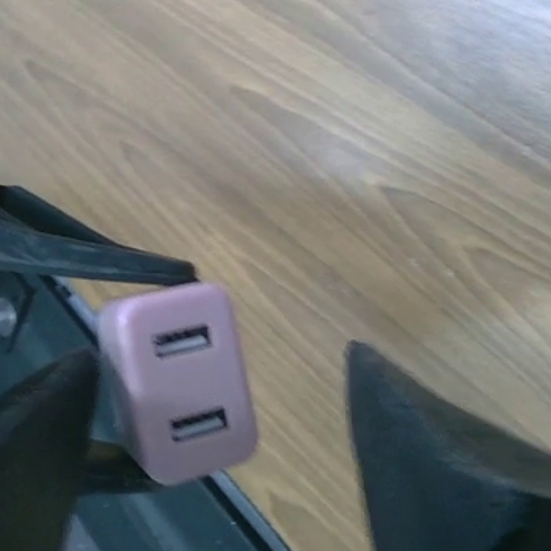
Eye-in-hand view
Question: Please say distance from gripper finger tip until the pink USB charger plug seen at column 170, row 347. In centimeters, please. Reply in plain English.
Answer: The distance separating the pink USB charger plug seen at column 170, row 347 from the fingertips is 2.0 cm.

